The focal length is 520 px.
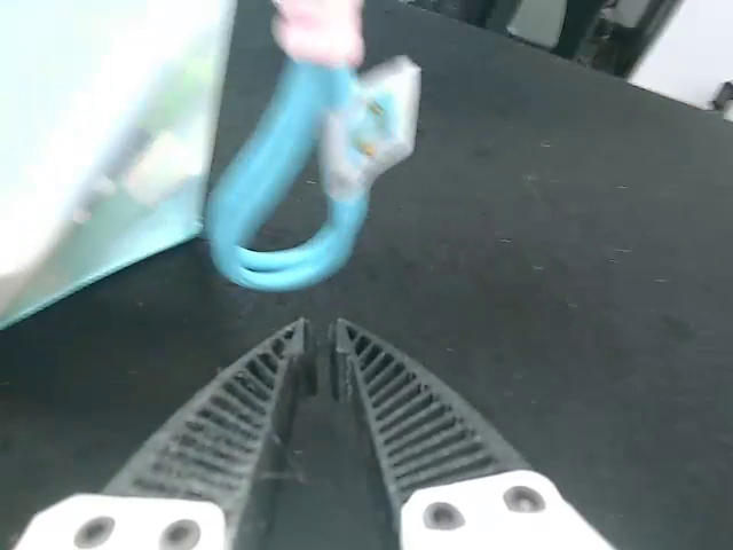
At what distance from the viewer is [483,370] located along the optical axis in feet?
0.758

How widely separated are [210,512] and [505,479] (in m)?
0.047

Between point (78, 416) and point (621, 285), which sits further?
point (621, 285)

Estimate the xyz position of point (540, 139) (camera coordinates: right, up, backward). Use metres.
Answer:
(0.118, 0.085, -0.341)

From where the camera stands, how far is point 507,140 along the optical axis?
13.25 inches

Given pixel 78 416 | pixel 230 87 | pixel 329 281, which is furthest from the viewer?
pixel 230 87

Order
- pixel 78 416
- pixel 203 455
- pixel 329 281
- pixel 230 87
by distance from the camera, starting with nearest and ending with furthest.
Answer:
1. pixel 203 455
2. pixel 78 416
3. pixel 329 281
4. pixel 230 87

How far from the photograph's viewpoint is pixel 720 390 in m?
0.238

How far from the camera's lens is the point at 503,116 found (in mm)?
352

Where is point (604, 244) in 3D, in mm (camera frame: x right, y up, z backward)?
(134, 13, -287)

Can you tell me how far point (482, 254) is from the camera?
272 millimetres

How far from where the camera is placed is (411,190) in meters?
0.297

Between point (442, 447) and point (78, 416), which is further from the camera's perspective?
point (78, 416)

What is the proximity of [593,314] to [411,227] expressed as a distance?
0.100 m

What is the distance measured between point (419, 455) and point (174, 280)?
0.177m

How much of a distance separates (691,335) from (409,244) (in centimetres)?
14.4

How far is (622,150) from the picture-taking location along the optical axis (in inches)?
13.46

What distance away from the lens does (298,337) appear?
13.1 centimetres

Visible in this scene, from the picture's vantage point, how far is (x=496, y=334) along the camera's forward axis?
24.3 centimetres

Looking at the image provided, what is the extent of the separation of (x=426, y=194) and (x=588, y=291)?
0.100 metres

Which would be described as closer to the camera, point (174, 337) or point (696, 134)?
point (174, 337)

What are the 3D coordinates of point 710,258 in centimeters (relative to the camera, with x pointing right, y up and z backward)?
(19.4, 0.6, -28.8)

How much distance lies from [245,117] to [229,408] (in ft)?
0.837
